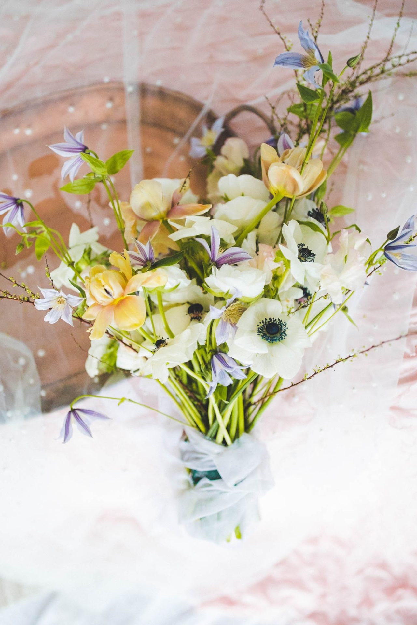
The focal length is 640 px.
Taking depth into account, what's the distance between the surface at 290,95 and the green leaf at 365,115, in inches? That's roughly 5.9 in.
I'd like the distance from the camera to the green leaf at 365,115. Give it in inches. I'd say 31.5 in.
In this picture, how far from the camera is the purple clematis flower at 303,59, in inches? The depth is 25.6 in.
